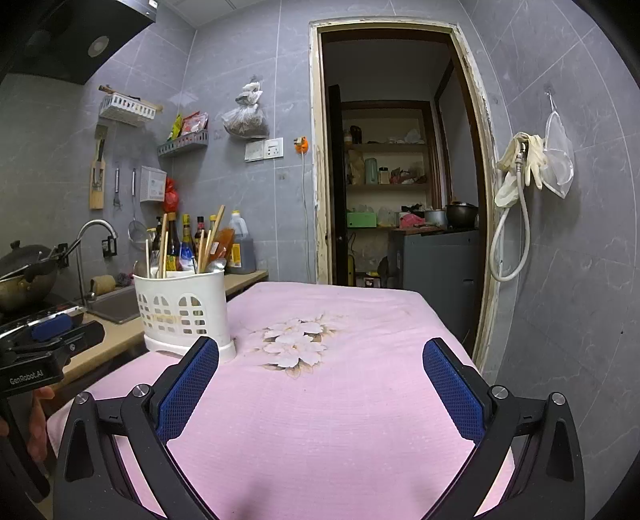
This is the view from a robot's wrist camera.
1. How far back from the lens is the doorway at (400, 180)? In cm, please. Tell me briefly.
The doorway at (400, 180) is at a depth of 202.6 cm.
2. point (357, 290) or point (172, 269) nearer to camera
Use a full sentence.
Comparing point (357, 290) and point (172, 269), the smaller distance from the camera belongs to point (357, 290).
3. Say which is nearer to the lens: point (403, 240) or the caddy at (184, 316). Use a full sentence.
In the comparison between point (403, 240) and the caddy at (184, 316), the closer to the camera is the caddy at (184, 316).
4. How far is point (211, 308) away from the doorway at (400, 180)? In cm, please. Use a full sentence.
The real-world distance between point (211, 308) and the doorway at (400, 180) is approximately 210.4 cm.
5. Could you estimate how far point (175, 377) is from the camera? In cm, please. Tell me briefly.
The distance from the camera to point (175, 377) is 7.3 cm.
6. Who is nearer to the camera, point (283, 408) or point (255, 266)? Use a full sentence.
Of point (283, 408) and point (255, 266), nearest the camera position is point (283, 408).
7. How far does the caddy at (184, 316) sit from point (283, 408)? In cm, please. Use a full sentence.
The actual distance between point (283, 408) and the caddy at (184, 316) is close to 18.8 cm.
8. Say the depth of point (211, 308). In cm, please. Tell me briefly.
The distance between the lens and point (211, 308) is 31.1 cm.
